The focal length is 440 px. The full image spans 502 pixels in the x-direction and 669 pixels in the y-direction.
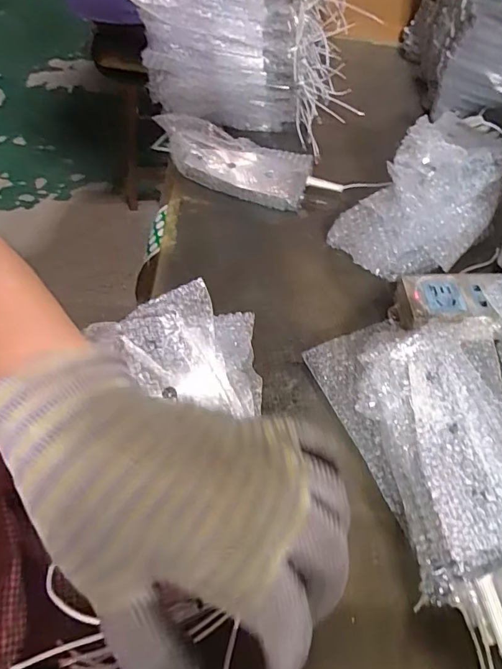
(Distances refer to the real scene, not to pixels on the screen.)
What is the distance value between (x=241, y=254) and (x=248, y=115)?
21.1cm

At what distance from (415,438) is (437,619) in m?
0.110

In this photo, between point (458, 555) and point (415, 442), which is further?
point (415, 442)

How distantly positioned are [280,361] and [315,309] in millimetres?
64

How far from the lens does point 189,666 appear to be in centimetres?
17.8

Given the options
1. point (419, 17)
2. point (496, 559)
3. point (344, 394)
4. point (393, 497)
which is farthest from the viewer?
point (419, 17)

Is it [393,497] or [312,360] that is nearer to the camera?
[393,497]

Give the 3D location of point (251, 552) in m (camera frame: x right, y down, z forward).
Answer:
(0.002, 0.077, 0.159)

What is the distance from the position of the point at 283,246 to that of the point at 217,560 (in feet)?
1.052

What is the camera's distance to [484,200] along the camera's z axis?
1.280 feet

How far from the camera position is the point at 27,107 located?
1.856m

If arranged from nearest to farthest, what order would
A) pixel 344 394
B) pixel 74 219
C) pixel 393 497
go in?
pixel 393 497 → pixel 344 394 → pixel 74 219

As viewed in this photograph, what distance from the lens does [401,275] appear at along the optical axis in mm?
363

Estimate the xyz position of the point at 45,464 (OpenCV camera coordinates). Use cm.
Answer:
(-7.4, 4.8, 17.7)

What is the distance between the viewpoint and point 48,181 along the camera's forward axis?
64.34 inches

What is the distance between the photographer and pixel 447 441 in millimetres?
249

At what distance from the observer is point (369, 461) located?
0.988 feet

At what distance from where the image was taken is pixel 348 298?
1.305ft

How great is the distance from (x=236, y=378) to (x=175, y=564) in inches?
5.14

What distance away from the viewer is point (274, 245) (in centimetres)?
42.9

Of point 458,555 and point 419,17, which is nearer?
point 458,555

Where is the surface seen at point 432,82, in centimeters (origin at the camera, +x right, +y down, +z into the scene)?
(24.7, -33.9, 55.4)

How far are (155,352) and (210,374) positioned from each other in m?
0.036
